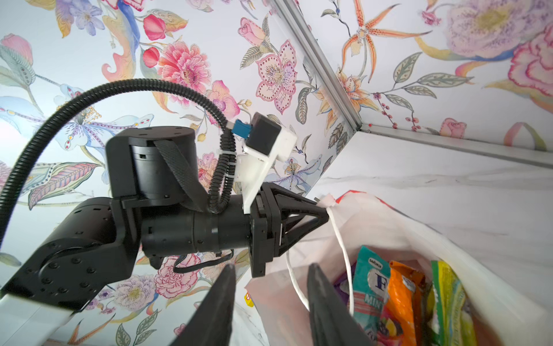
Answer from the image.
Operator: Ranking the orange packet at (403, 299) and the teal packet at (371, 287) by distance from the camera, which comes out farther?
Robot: teal packet
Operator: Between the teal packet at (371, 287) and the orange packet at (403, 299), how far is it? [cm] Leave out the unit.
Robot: 5.8
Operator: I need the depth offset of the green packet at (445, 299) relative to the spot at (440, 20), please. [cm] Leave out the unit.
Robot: -9.4
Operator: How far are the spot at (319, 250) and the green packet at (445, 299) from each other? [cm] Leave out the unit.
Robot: 14.6
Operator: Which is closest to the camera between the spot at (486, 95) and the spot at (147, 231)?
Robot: spot at (147, 231)
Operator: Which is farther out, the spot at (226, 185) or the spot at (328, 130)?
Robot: spot at (328, 130)
